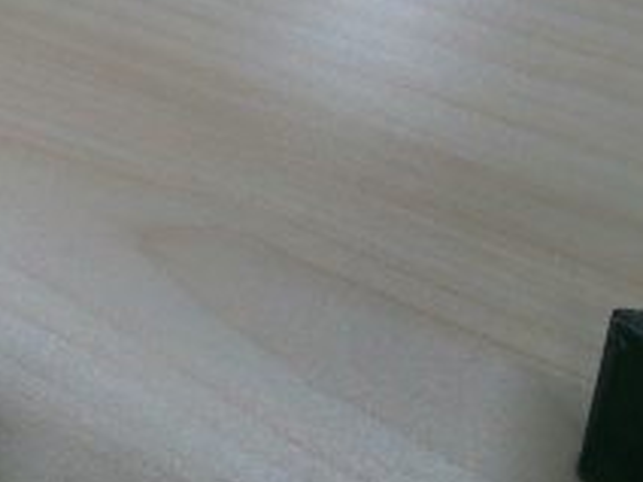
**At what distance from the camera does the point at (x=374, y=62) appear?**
16.8 centimeters.

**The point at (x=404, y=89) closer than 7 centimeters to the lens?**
No.

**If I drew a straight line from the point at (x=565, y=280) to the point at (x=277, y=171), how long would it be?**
6.4 centimeters.

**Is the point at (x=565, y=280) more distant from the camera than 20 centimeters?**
No.

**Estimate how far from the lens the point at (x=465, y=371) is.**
13.2 centimeters.

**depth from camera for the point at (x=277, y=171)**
14.8 centimeters.

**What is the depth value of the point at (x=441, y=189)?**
15.2 centimeters.

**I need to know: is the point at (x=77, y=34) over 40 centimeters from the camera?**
No.

